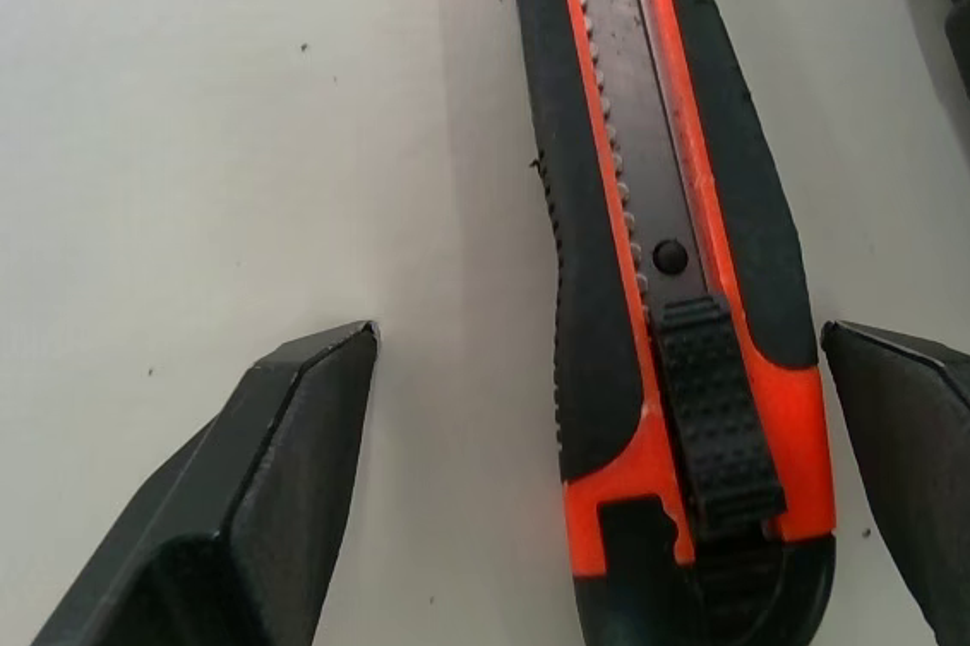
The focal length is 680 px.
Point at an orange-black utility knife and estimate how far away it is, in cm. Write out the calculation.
Pixel: (694, 458)
Edge pixels: (560, 299), (804, 276)
Size in the image = √((804 - 560)² + (299 - 276)²) = 245 px
Actual size ≈ 3.3 cm
Depth = focal length · actual size / size in the image = 680 · 3.3 / 245 = 9.2 cm
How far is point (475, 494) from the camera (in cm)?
9.9
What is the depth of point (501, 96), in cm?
10.9
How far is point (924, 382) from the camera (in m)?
0.076
